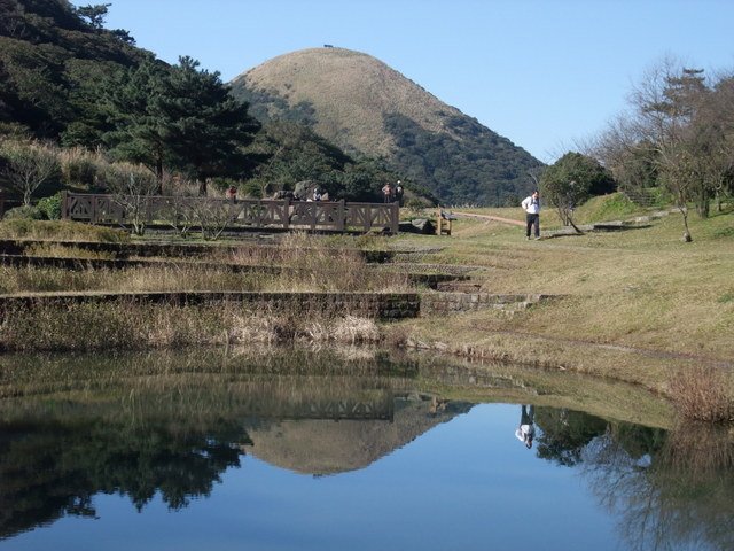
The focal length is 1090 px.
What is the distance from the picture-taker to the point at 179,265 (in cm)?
2602

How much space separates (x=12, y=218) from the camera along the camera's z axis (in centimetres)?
3294

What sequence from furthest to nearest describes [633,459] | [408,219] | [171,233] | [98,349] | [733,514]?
[408,219]
[171,233]
[98,349]
[633,459]
[733,514]

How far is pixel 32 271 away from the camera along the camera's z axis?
23359mm

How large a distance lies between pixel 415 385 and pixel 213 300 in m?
6.15

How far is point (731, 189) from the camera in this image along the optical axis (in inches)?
1499

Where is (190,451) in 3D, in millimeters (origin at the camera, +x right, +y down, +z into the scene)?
(-2170, 2170, 13383)

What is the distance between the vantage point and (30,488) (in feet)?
37.4

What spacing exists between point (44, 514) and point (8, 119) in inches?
2069

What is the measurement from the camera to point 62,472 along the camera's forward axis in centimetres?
1208

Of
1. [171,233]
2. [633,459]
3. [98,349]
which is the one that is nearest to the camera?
[633,459]

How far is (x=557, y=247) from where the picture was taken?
1225 inches

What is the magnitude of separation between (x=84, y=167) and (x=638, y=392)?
34338 mm

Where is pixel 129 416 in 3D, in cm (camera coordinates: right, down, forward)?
(-338, 200, 1543)

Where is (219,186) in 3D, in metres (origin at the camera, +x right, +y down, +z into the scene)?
(-7.58, -4.57, 55.88)

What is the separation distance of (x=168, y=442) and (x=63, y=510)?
3.12 m

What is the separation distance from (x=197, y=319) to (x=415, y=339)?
4.58m

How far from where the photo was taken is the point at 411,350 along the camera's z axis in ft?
73.9

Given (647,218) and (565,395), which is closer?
(565,395)

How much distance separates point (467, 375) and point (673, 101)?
84.4 feet

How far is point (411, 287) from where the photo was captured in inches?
1046

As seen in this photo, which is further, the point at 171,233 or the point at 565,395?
the point at 171,233

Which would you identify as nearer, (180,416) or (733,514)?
(733,514)
